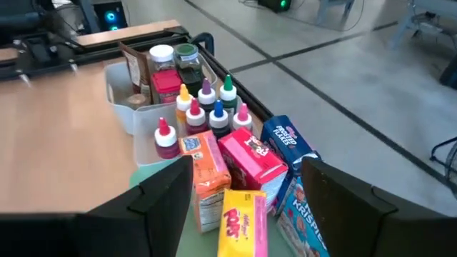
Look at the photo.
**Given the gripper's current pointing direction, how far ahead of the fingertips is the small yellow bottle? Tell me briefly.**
Looks like 252mm.

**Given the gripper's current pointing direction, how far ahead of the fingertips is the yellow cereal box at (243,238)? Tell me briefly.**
Looks like 49mm.

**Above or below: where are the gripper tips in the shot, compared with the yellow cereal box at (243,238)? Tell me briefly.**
In the shot, the gripper tips are above the yellow cereal box at (243,238).

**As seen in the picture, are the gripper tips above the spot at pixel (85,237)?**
Yes.

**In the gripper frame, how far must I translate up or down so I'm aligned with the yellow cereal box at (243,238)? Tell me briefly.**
Nudge it 96mm down.

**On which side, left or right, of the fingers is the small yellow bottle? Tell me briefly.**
The small yellow bottle? left.

